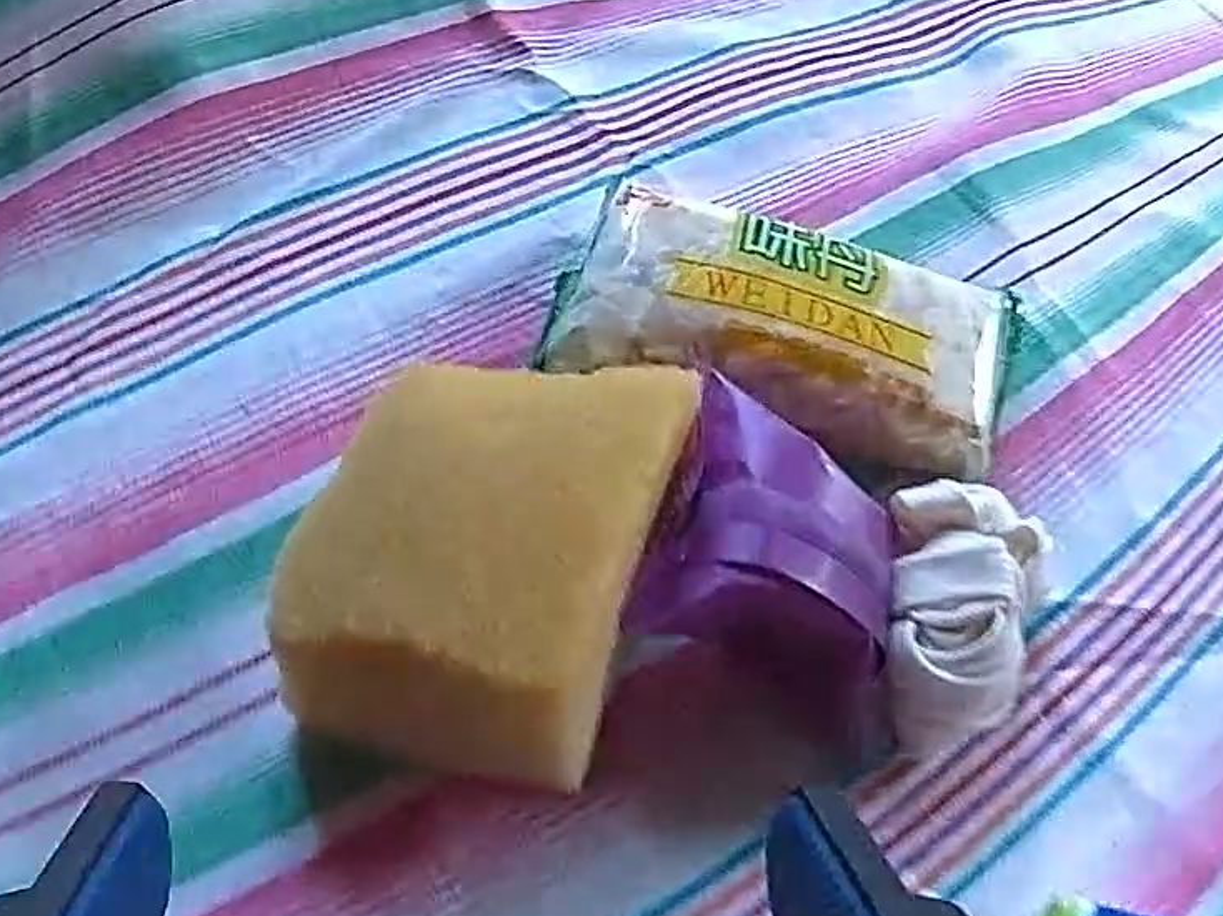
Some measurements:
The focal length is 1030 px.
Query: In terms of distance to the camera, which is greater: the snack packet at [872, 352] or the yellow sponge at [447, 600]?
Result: snack packet
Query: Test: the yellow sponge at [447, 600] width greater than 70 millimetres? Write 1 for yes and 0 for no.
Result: 0
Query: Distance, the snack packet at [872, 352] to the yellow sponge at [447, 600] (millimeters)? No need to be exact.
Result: 110
